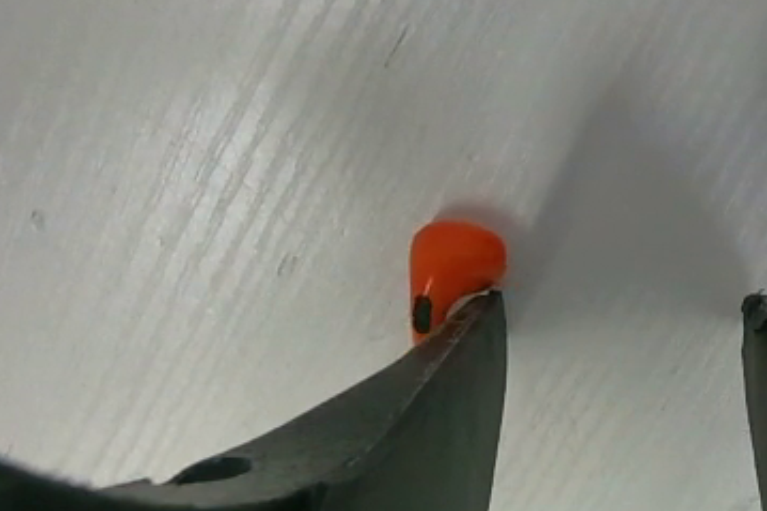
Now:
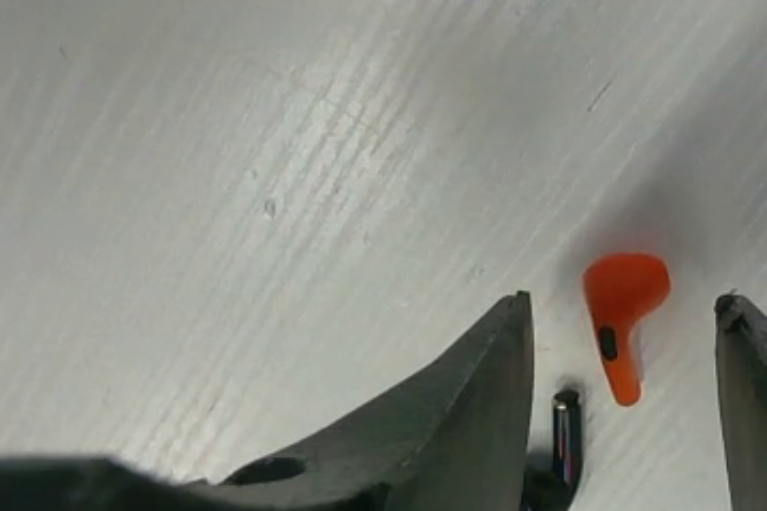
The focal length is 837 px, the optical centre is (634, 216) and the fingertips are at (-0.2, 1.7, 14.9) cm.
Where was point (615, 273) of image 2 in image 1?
[440, 241]
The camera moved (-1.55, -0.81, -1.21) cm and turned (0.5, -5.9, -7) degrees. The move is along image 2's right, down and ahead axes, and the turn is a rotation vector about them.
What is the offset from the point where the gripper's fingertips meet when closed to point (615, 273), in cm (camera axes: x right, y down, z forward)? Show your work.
In image 1: (440, 241)
Lens distortion: small
Corrected for the turn = (440, 241) rotated by (-0.5, 5.9, 7) degrees = (527, 230)
Disparity in x = 527 - 615 = -88 px
Pixels from centre = 527 - 634 = -107 px
Depth = (focal length · move right - pixels from centre · move ahead) / disparity = (837 · (-1.55) - (-107) · (-1.21)) / (-88) = (-1297.35 - 129.47) / (-88) = -1426.82 / (-88) = 16.2 cm
Right of the camera = (x - centre x) · depth / focal length = (615 - 634) · 16.2 / 837 = -0.4 cm
Down from the camera = (y - centre y) · depth / focal length = (273 - 216) · 16.2 / 837 = 1.1 cm
From the fingertips = (right, down, depth) - fingertips = (-0.4, 1.1, 16.2) - (-0.2, 1.7, 14.9) = (-0.2, -0.6, 1.3) cm
Would closing now pinch that exact spot? maybe
